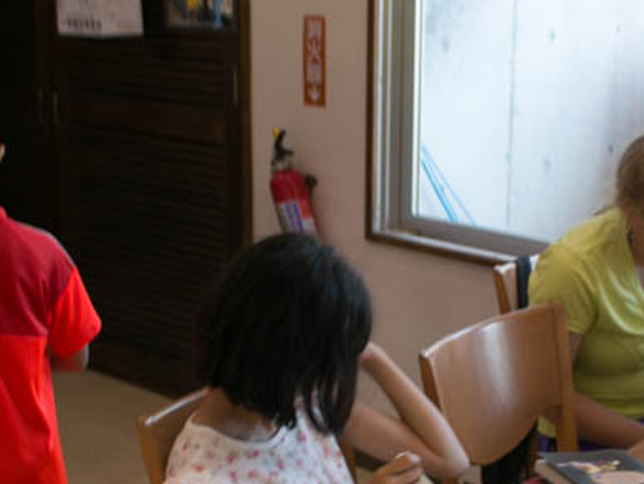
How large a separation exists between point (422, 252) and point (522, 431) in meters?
1.18

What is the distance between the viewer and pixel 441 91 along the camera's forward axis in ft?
10.7

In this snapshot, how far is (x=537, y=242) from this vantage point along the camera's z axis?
121 inches

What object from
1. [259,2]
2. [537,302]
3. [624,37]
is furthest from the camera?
[259,2]

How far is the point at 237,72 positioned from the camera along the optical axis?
360 cm

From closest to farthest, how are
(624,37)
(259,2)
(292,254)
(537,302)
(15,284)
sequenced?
(292,254) → (15,284) → (537,302) → (624,37) → (259,2)

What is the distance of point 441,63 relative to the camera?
10.7ft

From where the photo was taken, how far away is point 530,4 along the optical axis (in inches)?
123

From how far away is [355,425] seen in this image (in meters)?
1.81

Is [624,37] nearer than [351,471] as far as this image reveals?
No

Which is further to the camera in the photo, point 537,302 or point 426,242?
point 426,242

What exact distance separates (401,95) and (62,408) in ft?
5.18

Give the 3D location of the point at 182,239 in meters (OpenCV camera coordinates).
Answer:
(-0.44, -0.01, 3.88)

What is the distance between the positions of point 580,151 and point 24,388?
1.71 m

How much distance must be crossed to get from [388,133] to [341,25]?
1.02 ft

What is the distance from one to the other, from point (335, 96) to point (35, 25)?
130 centimetres

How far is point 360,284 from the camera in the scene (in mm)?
1529

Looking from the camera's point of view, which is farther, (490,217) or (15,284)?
(490,217)

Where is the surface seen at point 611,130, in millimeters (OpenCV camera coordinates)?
(720, -277, 3015)

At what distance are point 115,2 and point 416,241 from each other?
50.3 inches

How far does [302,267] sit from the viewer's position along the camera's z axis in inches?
58.2

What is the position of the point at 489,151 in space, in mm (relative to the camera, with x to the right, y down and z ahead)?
(449, -240, 3259)

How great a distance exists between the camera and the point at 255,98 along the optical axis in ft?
11.8
